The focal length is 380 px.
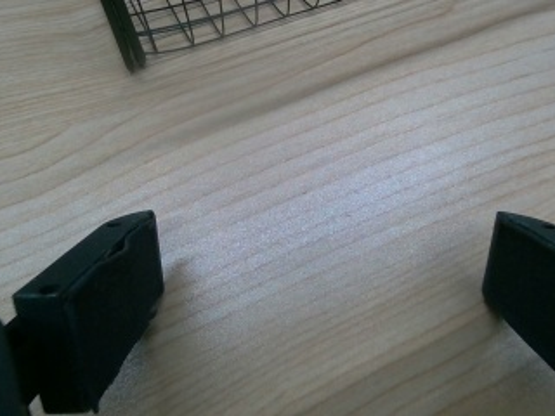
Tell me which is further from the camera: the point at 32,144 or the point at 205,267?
the point at 32,144

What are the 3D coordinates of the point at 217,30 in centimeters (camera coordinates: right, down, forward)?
(-2.3, -7.0, 14.8)

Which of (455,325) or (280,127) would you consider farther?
(280,127)

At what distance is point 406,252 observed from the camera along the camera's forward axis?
10.5 centimetres

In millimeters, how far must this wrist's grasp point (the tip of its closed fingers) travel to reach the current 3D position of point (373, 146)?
35

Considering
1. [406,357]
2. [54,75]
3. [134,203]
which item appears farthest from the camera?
[54,75]

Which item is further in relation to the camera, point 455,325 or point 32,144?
point 32,144

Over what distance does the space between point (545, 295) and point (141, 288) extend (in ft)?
0.264

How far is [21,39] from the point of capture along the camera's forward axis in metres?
0.148

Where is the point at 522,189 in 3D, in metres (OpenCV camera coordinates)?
(0.075, -0.006, 0.114)

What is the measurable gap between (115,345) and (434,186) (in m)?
0.096

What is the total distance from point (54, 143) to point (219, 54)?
65 millimetres

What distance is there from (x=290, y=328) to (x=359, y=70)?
95mm

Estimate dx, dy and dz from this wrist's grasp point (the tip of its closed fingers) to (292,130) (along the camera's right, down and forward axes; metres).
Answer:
(-0.007, -0.033, 0.012)

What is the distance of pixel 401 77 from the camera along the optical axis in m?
0.136

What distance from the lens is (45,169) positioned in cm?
11.9

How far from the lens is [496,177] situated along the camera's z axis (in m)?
0.116

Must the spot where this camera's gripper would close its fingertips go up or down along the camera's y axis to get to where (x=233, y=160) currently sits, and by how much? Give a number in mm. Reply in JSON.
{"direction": "up", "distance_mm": 23}

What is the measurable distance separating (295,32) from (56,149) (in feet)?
0.318

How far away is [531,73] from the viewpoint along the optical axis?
0.136m

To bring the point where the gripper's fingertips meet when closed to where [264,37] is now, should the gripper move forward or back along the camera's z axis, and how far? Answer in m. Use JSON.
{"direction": "forward", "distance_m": 0.033}

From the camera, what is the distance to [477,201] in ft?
0.366

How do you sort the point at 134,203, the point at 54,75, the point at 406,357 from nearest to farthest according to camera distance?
the point at 406,357 < the point at 134,203 < the point at 54,75

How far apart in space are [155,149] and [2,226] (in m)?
0.049

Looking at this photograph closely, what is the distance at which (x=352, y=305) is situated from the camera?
9.8cm

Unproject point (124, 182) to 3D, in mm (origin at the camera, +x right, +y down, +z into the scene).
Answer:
(-47, -8, 117)

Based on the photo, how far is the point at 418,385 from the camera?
89 mm
